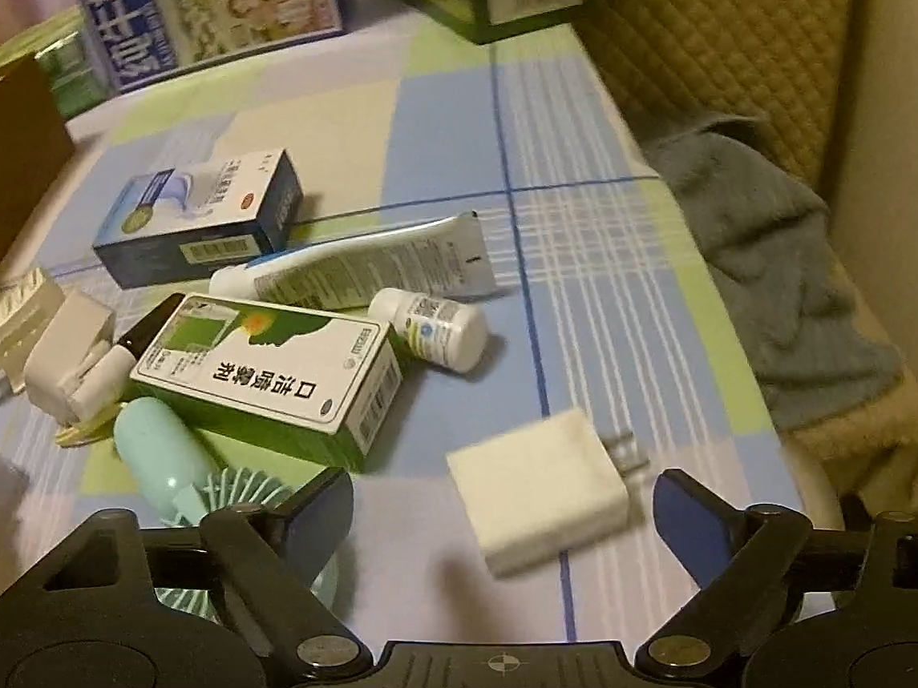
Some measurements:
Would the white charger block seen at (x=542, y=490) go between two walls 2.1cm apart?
nope

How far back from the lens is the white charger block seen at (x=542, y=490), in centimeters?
~19.2cm

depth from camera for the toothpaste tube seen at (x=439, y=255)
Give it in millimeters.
~264mm

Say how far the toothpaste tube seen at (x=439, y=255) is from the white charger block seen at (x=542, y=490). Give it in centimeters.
~11.9cm

